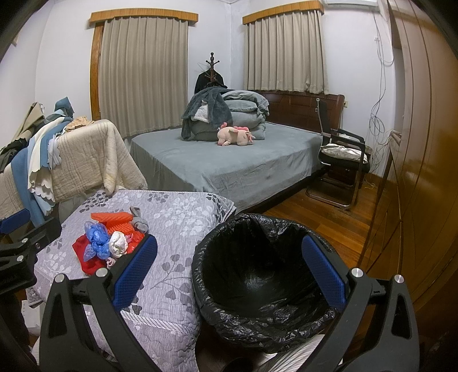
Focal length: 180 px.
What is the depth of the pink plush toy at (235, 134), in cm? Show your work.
Actual span ≈ 27.6 cm
Opposite edges: (217, 134), (251, 134)
Span in pixels = 251 − 217 = 34 px
Distance = focal length × actual span / span in pixels = 180 × 27.6 / 34 = 146.1 cm
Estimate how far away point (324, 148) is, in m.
1.333
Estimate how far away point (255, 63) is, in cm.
241.8
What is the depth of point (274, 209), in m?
1.397
